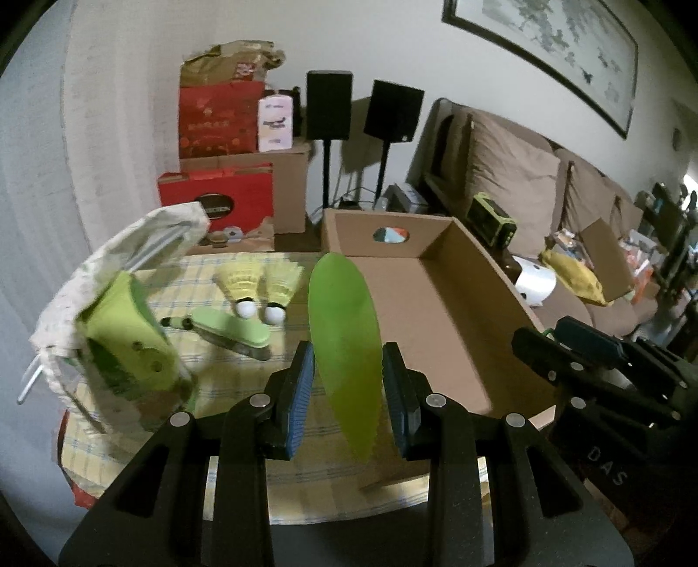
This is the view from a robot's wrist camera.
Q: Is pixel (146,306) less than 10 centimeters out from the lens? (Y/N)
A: N
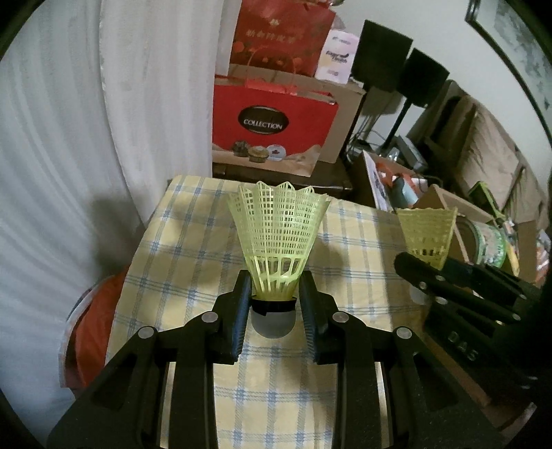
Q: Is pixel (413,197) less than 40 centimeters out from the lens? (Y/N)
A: N
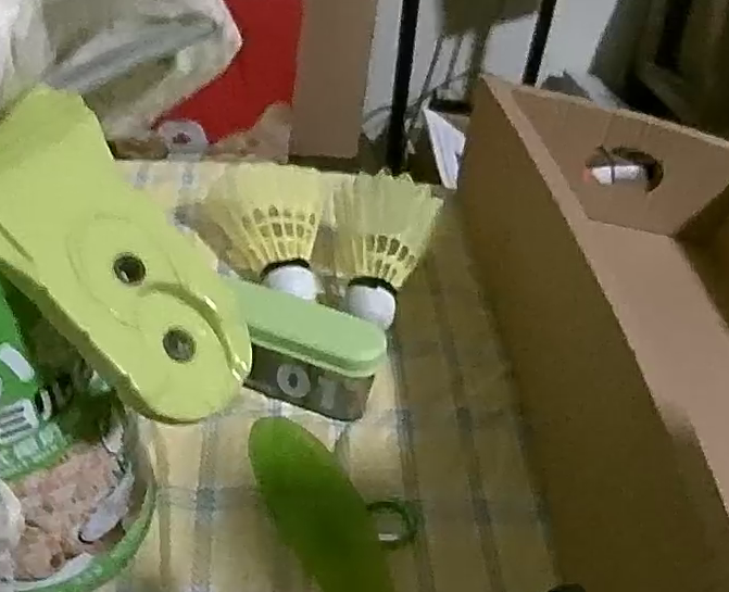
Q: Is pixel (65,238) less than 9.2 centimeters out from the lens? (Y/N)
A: N
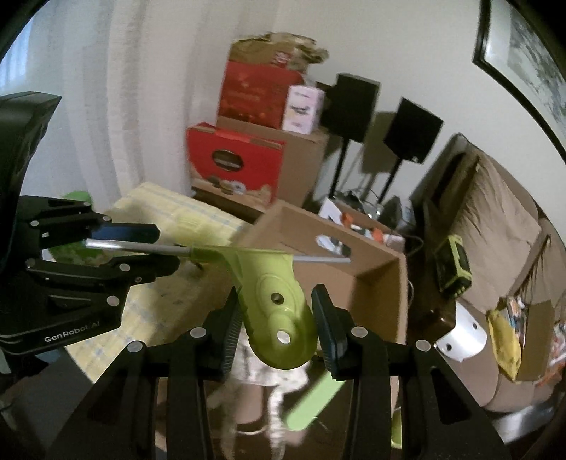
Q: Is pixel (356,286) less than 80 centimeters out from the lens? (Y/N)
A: Y
